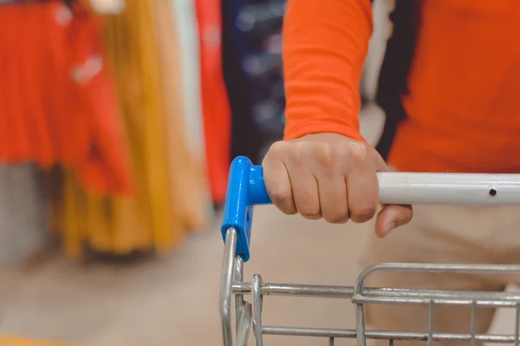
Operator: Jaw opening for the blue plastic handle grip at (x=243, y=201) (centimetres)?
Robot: roughly 3.4 centimetres
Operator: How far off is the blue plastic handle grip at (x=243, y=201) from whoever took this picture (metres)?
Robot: roughly 0.635 metres
